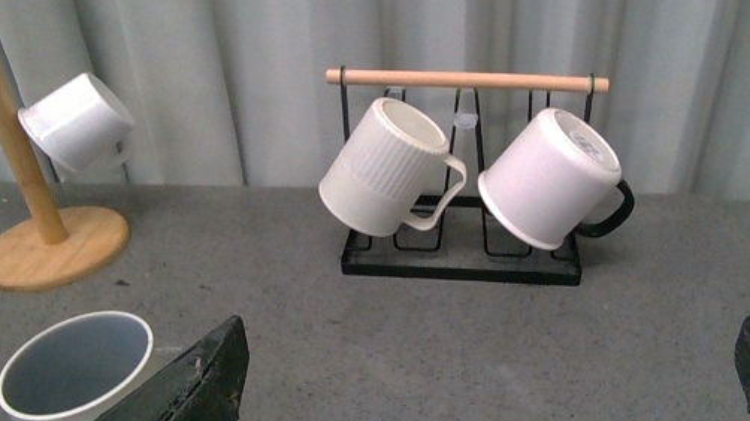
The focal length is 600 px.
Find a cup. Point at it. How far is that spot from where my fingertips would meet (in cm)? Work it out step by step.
Where the fingertips would meet: at (477, 331), depth: about 10.0 cm
Cup: at (395, 150), depth: about 47.7 cm
Ahead = object depth - fingertip depth = 47.7 - 10.0 = 37.7 cm
Right of the fingertips: about -3.7 cm
Down from the fingertips: about -6.1 cm
Total distance = sqrt(ahead^2 + right^2 + down^2) = sqrt(37.7^2 + (-3.7)^2 + (-6.1)^2) = 38.4 cm
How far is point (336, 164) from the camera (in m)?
0.516
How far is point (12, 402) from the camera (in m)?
0.327
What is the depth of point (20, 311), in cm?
52.3
